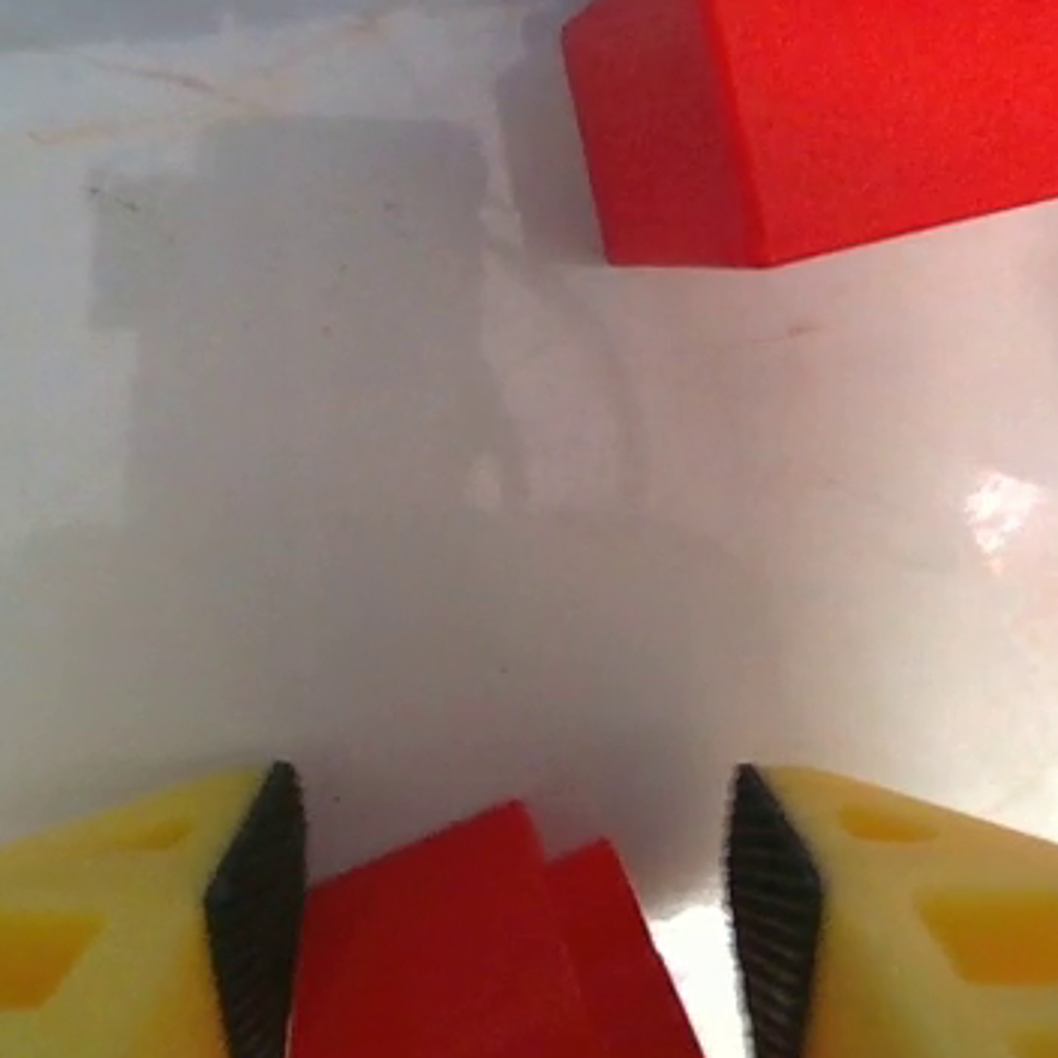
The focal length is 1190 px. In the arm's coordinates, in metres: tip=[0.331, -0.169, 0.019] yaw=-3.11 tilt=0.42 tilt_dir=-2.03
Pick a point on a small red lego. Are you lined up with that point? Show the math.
Small red lego: at (482, 960)
Where the gripper would land: (517, 825)
Offset right in the image ≈ -0.006 m
Offset up in the image ≈ -0.001 m
Image right, in the arm's axes = (cos(yaw), sin(yaw)) = (cos(-3.11), sin(-3.11)) = (-1.000, -0.032)
Image up, in the arm's axes = (-sin(yaw), cos(yaw)) = (0.032, -1.000)
Move = offset right * image right + offset up * image up = -0.006 * (-1.000, -0.032) + (-0.001) * (0.032, -1.000) = (0.006, 0.001) m
New position = tip + move = (0.331, -0.169) + (0.006, 0.001) = (0.337, -0.168) m
Distance to move = sqrt(0.006^2 + 0.001^2) = 0.006 m
Lined up (within 0.02 m)? 0.006 < 0.02, so yes
